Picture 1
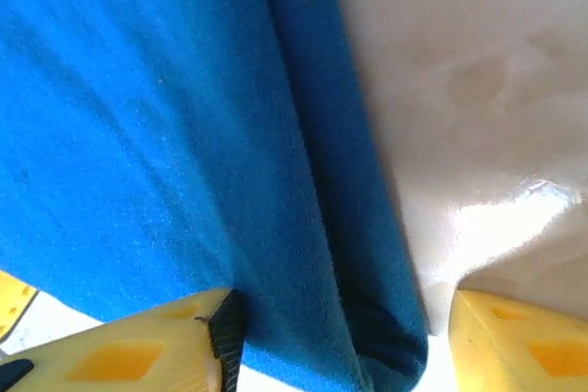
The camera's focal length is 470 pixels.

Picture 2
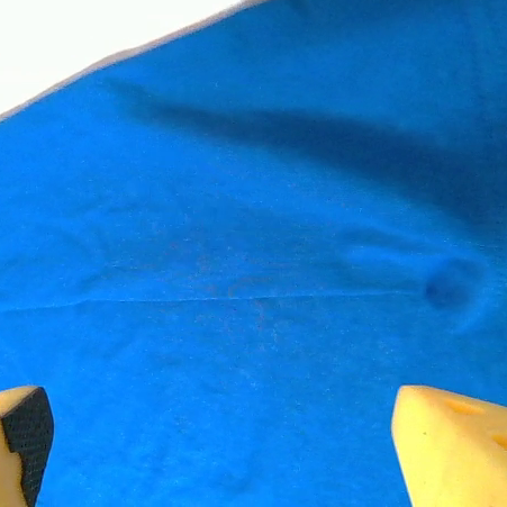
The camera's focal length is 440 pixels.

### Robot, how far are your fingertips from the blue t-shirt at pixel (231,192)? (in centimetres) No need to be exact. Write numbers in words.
twelve centimetres

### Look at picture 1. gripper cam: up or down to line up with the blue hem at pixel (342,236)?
up

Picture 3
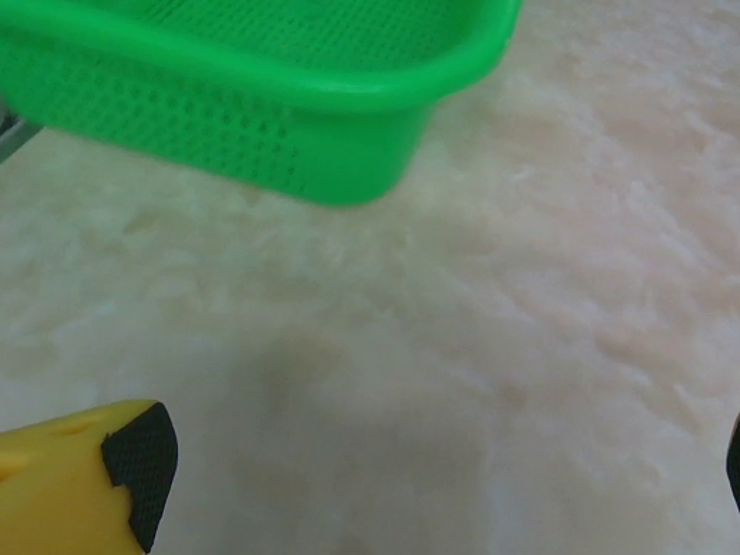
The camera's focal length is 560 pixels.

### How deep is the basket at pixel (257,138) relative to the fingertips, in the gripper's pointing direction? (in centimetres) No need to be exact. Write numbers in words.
fourteen centimetres

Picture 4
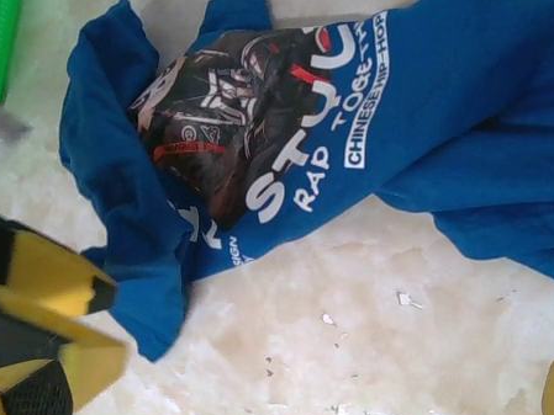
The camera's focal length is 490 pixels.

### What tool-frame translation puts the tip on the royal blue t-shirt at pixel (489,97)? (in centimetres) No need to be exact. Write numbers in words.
right by nine centimetres, up by one centimetre and forward by seventeen centimetres

